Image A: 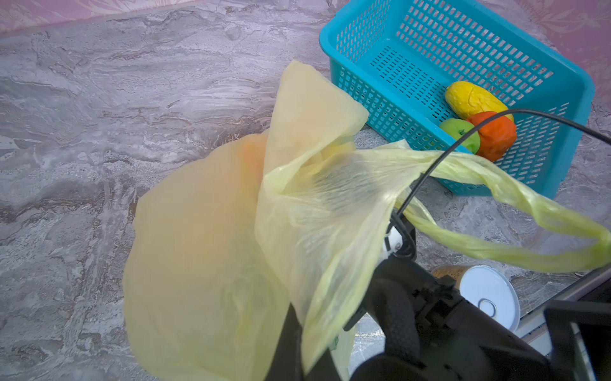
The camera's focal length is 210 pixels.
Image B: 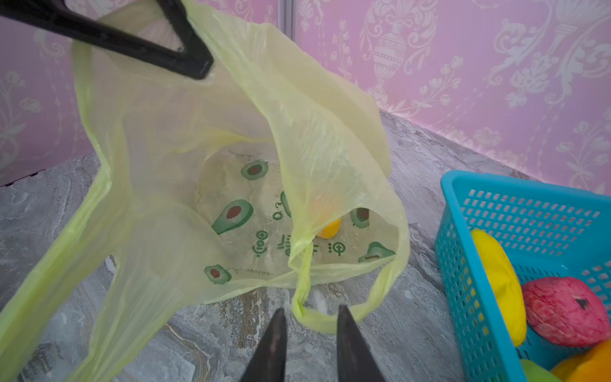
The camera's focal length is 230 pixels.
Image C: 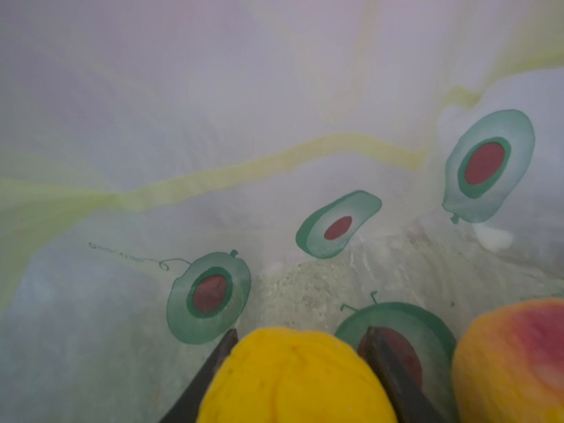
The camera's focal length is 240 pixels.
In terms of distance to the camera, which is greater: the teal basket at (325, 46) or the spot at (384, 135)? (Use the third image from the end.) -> the spot at (384, 135)
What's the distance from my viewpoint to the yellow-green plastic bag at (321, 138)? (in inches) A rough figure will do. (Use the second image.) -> around 6 in
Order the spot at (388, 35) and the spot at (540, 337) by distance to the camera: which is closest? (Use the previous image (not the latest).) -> the spot at (540, 337)
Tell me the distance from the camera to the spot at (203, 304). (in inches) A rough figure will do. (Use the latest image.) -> around 5 in
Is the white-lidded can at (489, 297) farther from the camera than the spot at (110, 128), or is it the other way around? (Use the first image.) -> the spot at (110, 128)
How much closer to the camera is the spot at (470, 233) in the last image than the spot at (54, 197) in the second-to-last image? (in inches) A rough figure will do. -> 8 in
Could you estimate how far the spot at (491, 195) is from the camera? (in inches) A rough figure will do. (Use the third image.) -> around 5 in
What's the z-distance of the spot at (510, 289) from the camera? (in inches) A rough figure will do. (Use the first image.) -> around 10 in
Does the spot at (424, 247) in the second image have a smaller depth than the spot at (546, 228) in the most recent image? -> no
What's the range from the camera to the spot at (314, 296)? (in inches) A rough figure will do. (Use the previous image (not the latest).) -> around 11 in
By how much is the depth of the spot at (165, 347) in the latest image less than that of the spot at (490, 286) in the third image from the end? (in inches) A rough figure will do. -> 5 in
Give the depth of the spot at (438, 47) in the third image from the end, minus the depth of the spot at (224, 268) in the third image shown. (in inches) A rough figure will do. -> 10 in
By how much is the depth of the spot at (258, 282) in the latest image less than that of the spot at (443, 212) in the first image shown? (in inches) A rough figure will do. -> 8 in
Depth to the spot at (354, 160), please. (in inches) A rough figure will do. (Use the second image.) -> around 7 in
